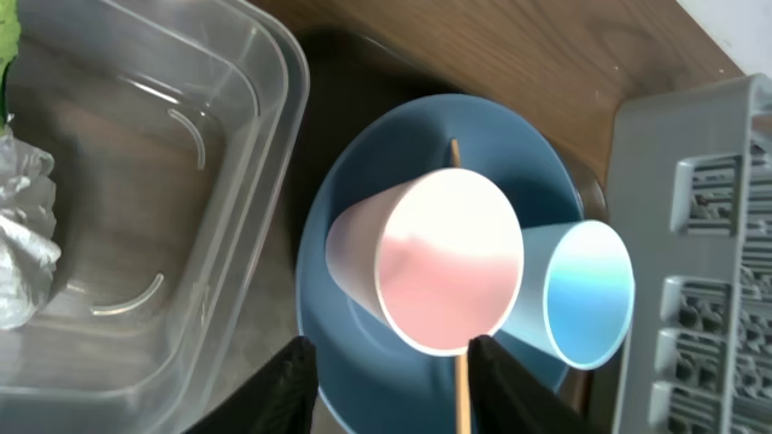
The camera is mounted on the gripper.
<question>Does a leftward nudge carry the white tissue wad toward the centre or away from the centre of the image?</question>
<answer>away from the centre</answer>
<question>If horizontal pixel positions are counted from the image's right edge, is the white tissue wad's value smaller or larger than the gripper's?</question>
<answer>larger</answer>
